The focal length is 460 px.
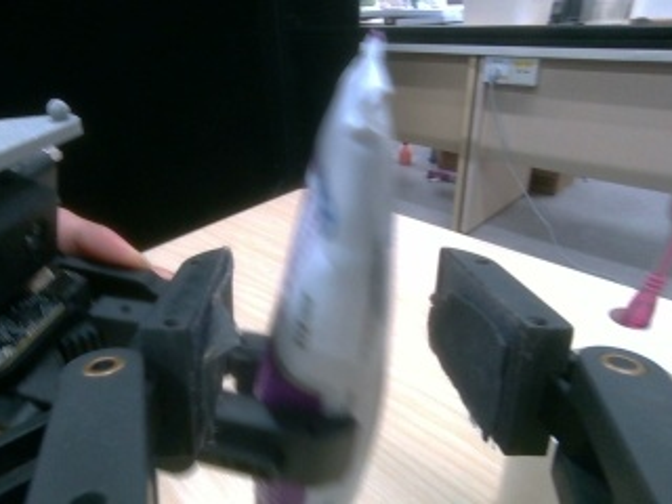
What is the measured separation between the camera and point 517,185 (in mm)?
1991

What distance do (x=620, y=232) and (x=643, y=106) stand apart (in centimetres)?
67.2

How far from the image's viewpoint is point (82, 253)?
0.541 ft

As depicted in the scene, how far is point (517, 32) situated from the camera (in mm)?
1062

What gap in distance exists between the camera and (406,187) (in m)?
2.251

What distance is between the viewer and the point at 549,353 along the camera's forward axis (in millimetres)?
74

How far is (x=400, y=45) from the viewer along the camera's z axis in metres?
1.315

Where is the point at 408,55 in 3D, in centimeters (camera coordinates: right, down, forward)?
(25.7, -70.9, 167.6)

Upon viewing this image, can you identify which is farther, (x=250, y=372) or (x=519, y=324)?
(x=250, y=372)

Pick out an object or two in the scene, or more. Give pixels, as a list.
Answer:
- tube (332,242)

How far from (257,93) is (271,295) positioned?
119.7cm

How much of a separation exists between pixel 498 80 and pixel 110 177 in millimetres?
1234

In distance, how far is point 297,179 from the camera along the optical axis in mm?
1599

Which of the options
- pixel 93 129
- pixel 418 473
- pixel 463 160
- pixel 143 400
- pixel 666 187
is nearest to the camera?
pixel 143 400

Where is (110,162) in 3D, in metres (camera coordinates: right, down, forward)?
(-0.623, -0.246, 1.204)

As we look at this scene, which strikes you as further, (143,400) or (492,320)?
(492,320)

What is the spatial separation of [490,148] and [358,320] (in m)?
1.671

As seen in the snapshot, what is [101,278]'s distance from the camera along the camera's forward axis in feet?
0.531
